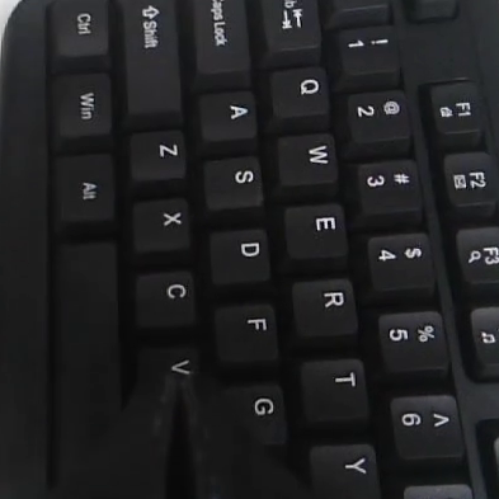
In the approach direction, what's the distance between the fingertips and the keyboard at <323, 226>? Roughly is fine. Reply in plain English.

The along-axis distance from the fingertips to the keyboard at <323, 226> works out to 5 cm.

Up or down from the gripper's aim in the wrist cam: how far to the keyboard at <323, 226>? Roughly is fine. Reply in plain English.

In the eye-in-hand camera, the up/down gap between the gripper's aim and the keyboard at <323, 226> is 3 cm up.

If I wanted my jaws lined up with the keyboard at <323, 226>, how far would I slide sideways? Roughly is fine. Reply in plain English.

Laterally, the keyboard at <323, 226> lies away from the gripper tips by 4 cm right.

